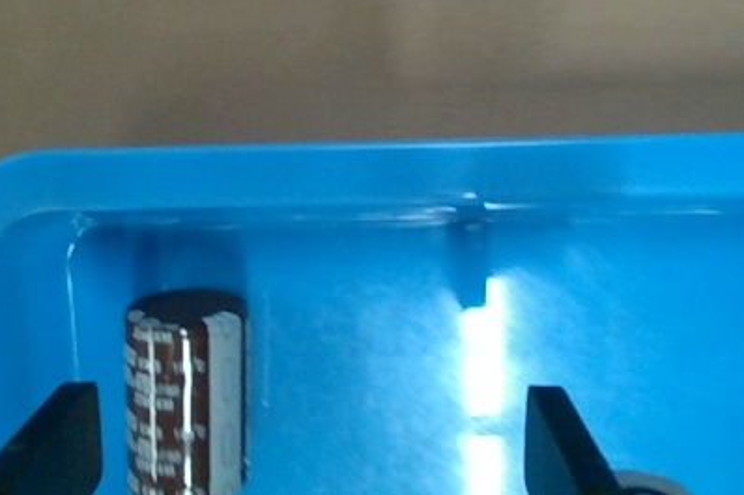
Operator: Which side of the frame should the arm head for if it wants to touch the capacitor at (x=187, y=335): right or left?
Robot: Left.
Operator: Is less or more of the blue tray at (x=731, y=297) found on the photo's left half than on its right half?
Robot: Less.
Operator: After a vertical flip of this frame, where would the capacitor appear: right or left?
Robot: Left.
